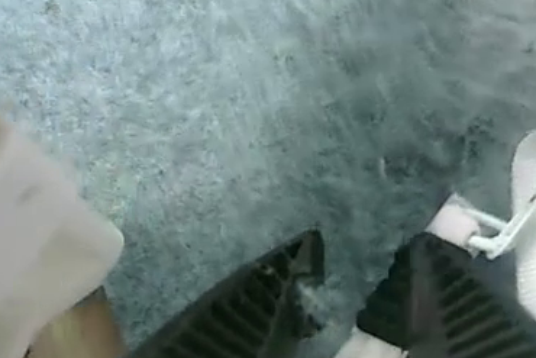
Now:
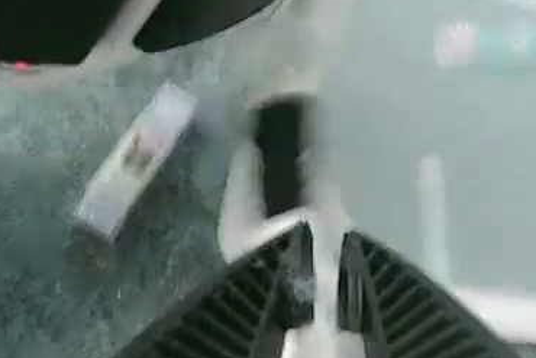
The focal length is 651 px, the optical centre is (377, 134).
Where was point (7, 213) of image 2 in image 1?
hidden
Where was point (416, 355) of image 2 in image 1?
on the gripper
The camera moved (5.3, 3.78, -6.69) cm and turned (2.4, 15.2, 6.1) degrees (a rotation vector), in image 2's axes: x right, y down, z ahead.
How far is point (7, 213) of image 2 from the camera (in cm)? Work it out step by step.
Match in image 1: hidden, so can't triangulate
Depth by eye ≈ 24.3 cm
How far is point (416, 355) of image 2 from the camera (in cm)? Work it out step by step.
Match in image 1: it moves with the camera, so can't triangulate
Depth by eye ≈ 9.4 cm
